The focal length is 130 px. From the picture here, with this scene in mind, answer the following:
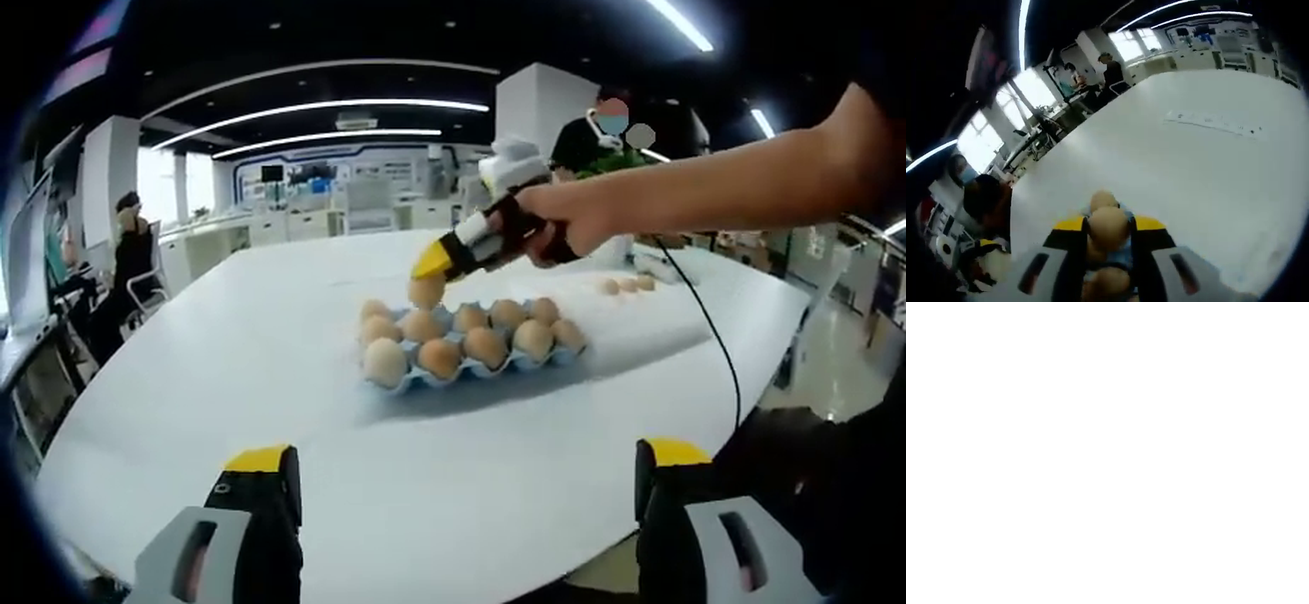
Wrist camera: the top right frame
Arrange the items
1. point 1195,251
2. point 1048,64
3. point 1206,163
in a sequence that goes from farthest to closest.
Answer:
point 1048,64 → point 1206,163 → point 1195,251

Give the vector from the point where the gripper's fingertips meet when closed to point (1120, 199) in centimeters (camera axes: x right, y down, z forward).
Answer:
(0.8, 2.4, 9.8)

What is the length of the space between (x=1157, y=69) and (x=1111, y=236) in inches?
131.01

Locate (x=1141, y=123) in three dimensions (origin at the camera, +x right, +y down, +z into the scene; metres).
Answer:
(0.096, -0.097, 0.385)

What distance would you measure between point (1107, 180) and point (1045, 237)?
196mm

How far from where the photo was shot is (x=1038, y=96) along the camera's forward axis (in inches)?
142.29

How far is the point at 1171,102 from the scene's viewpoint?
397 millimetres

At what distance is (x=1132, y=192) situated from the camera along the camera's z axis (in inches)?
8.90

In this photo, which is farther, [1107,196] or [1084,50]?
[1084,50]

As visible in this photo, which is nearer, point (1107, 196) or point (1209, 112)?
point (1107, 196)

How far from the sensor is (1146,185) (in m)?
0.222

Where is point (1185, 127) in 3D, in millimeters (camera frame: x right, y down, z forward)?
(183, -70, 277)

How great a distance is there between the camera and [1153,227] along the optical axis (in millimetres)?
85

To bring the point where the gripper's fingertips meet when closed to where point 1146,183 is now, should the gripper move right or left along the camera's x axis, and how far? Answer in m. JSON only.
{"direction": "right", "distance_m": 0.055}

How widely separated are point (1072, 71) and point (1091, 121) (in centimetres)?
232.1

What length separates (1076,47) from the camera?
3.571 metres

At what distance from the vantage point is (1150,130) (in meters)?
0.337

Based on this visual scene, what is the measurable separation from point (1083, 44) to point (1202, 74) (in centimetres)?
438.0

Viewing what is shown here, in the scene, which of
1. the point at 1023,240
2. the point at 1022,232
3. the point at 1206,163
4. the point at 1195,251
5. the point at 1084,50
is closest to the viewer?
the point at 1195,251

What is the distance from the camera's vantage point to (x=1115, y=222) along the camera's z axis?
99 mm

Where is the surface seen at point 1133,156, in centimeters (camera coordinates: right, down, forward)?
(5.5, 0.2, 29.5)

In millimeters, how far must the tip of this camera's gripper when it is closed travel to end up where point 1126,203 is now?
94

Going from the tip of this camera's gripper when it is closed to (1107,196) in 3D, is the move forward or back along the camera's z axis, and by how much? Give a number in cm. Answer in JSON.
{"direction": "forward", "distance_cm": 5.1}

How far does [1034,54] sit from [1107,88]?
3.428 m

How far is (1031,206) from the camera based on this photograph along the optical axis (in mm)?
340

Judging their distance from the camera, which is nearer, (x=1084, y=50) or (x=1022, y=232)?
(x=1022, y=232)

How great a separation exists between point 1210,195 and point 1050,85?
4.821m
